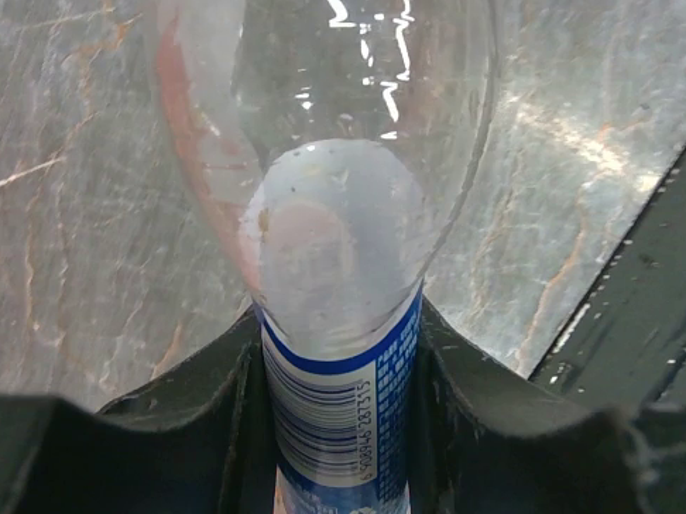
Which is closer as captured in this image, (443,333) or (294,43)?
(443,333)

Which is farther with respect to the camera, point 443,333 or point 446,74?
point 446,74

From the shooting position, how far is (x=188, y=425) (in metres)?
0.066

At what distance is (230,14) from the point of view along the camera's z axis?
298 millimetres

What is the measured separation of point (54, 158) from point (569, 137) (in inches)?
11.40

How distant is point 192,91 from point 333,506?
0.827 feet

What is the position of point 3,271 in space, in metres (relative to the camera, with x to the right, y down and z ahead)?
(-0.203, 0.009, 0.332)

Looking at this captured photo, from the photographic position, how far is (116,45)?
30.6 centimetres

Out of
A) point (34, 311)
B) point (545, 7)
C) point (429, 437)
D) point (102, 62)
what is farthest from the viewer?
point (34, 311)

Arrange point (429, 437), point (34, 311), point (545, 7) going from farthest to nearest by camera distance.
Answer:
1. point (34, 311)
2. point (545, 7)
3. point (429, 437)

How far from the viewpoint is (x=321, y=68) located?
0.971 feet

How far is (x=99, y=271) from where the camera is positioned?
32.5cm

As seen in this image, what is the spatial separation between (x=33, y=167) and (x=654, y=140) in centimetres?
34.7

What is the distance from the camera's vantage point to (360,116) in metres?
0.296

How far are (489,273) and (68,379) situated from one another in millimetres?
255

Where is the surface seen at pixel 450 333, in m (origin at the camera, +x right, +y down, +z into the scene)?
(0.022, 0.016, 0.113)

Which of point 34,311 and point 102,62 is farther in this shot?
point 34,311

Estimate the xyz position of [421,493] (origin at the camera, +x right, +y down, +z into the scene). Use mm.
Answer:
(16, 47, 111)

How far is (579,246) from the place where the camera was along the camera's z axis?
0.295 metres

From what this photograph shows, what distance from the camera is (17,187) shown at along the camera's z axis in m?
0.324

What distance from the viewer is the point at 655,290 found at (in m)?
0.293

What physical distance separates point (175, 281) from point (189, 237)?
2.7cm

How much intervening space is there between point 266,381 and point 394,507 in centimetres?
4.5
